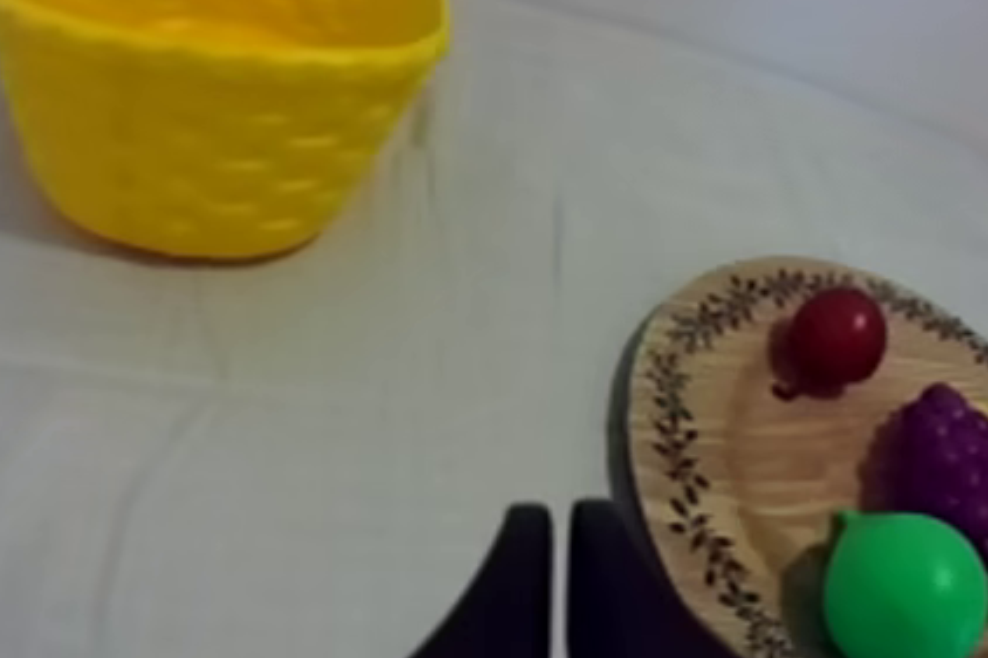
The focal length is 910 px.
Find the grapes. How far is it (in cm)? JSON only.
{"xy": [958, 464], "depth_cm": 37.3}
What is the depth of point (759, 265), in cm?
48.8
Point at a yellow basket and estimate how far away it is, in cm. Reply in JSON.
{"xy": [214, 85], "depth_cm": 29.4}
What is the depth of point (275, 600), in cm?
29.2
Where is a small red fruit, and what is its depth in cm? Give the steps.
Position in the image: (836, 338)
Edge pixels: (833, 286), (833, 392)
Span in the image = 392 - 286 = 106 px
True span ≈ 5.3 cm
Distance = focal length * true span / span in the image = 910 * 5.3 / 106 = 45.5 cm
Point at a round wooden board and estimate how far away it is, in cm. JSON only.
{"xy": [719, 474], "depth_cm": 38.6}
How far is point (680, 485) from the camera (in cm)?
37.1
